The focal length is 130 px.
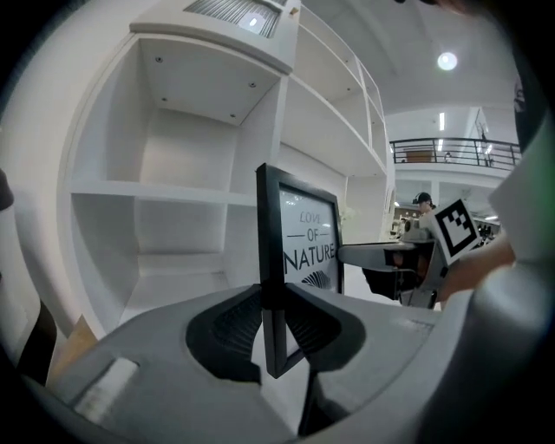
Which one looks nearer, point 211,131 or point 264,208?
point 264,208

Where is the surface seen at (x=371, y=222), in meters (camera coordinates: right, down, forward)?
(0.529, 0.007, 0.628)

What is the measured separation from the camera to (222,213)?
38.9cm

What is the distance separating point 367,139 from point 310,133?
0.782 ft

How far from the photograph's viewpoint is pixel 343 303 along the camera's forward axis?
68 millimetres

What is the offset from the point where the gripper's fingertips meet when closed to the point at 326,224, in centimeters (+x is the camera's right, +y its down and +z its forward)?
(5.8, -4.9, 5.3)

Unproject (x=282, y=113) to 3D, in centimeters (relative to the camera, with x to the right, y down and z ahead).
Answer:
(1.1, -17.7, 17.8)

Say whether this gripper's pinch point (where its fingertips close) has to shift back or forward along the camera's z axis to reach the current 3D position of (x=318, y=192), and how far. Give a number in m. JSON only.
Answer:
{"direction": "forward", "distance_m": 0.042}

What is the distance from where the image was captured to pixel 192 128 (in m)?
0.29

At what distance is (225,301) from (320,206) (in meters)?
0.14

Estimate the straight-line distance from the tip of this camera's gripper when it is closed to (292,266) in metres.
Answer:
0.02

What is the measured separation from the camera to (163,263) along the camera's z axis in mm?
296

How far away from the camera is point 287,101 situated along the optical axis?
0.24 m

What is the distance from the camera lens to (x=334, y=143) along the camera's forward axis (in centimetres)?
39.6

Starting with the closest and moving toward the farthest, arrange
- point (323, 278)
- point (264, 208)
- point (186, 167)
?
point (264, 208), point (323, 278), point (186, 167)

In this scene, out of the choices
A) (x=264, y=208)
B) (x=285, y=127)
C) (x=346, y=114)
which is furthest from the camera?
(x=346, y=114)

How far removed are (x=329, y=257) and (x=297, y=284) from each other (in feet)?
0.25

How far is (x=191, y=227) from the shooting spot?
343 millimetres

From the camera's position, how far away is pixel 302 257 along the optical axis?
5.16 inches

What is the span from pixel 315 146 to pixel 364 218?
0.50 m

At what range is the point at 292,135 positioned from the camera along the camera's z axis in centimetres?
40.0

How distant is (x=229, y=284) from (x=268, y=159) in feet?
1.08

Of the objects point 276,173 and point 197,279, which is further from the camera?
point 197,279

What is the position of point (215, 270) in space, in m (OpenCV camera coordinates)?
(-0.191, 0.159, 0.381)

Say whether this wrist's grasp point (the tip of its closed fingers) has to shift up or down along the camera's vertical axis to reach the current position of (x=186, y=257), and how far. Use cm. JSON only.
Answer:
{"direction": "down", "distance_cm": 5.3}

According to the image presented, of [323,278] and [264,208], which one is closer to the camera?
[264,208]

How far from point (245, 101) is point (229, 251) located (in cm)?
38.3
